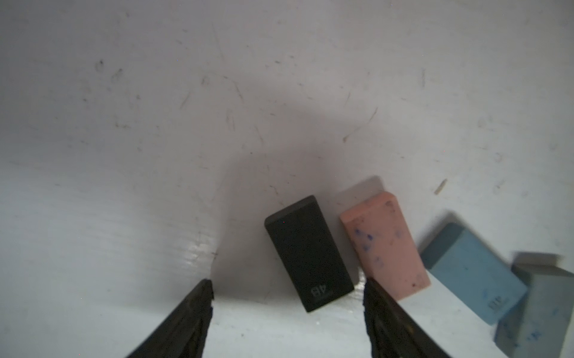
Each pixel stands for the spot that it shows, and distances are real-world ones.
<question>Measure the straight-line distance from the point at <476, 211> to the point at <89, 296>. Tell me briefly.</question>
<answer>Approximately 18.7 centimetres.</answer>
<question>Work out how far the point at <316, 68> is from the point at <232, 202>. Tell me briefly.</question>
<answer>Approximately 6.6 centimetres.</answer>
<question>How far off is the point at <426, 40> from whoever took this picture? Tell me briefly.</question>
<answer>Looks like 8.3 centimetres.</answer>
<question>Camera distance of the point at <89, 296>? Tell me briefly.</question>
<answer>Close to 9.6 centimetres.</answer>
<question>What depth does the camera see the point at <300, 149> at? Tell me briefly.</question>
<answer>It's roughly 8.9 centimetres from the lens.</answer>
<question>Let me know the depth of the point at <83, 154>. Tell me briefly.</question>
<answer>About 8.6 centimetres from the camera.</answer>
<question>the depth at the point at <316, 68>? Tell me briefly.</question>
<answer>That's 8.4 centimetres.</answer>
